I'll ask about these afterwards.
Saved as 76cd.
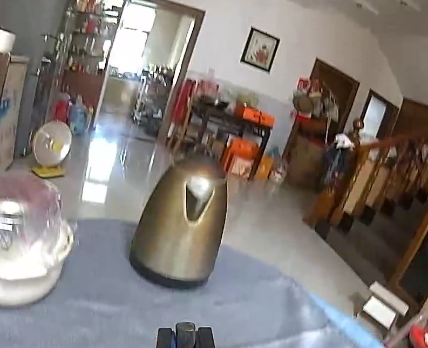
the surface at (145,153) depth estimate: 3.84 m.
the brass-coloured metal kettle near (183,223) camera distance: 0.51 m.
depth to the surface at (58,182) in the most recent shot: 2.28 m.
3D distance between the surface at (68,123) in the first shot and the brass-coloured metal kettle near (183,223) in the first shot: 3.73 m.
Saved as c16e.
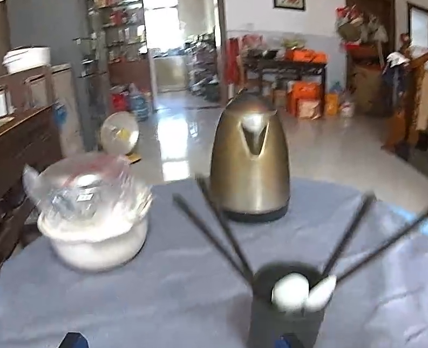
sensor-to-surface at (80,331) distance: 0.35 m.
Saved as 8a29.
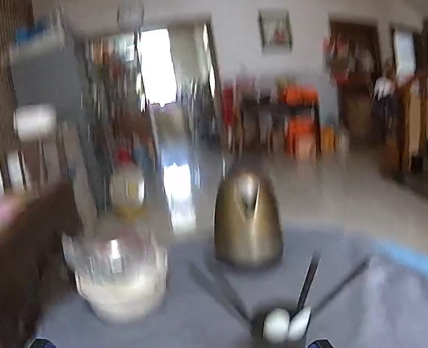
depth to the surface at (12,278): 0.52 m.
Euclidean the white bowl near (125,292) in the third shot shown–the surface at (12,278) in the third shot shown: 0.23 m.
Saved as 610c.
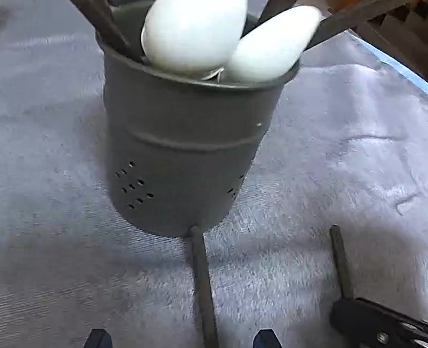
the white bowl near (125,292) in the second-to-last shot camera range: 0.51 m.
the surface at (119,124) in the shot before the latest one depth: 4.52 m.
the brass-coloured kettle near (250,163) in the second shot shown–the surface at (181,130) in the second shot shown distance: 3.05 m.
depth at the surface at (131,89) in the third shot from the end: 4.06 m.
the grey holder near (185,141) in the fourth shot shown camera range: 0.12 m.
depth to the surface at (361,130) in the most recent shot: 0.29 m.
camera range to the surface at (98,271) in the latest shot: 0.15 m.
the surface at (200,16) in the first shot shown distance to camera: 4.23 m.
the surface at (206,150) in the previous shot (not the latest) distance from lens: 5.00 m.
